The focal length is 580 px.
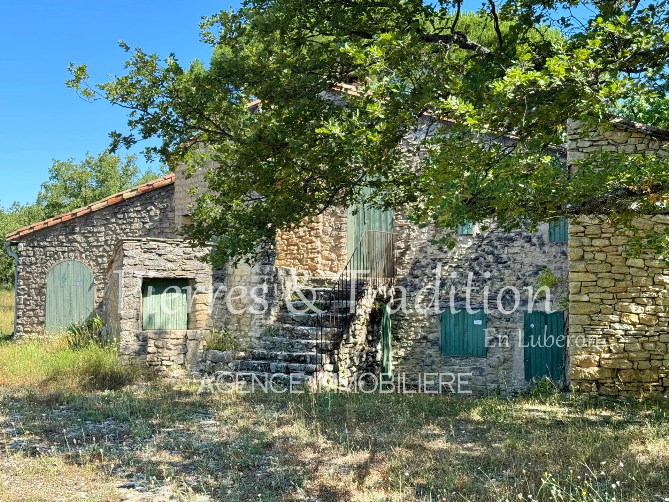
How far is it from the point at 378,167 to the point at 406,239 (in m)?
6.74

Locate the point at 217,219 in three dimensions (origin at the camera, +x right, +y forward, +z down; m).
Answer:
(-1.66, 8.22, -0.45)

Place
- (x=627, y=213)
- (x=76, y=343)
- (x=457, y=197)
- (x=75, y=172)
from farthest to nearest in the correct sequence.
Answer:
(x=75, y=172), (x=76, y=343), (x=627, y=213), (x=457, y=197)

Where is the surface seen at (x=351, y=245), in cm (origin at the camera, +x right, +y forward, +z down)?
(39, 1354, -13)

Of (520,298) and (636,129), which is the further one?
(520,298)

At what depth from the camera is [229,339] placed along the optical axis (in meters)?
11.4

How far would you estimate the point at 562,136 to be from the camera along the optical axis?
8.71m

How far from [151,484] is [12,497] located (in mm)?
1096

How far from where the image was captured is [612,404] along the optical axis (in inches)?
332

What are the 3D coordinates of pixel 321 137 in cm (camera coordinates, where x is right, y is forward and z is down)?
(-15, 686, -134)

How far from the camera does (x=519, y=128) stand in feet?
19.4

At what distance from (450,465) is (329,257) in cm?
828

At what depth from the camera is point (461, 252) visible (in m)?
13.0

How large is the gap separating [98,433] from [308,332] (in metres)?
4.40

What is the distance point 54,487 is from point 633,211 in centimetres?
620

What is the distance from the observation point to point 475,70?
6.21 metres

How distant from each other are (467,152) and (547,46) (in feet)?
7.06

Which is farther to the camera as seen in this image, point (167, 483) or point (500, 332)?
point (500, 332)

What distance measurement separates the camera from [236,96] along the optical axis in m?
7.73

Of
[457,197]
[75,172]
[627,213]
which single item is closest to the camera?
[457,197]

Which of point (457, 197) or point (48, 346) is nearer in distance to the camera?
point (457, 197)

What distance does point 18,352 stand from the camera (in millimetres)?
11461

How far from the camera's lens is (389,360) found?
13.1m
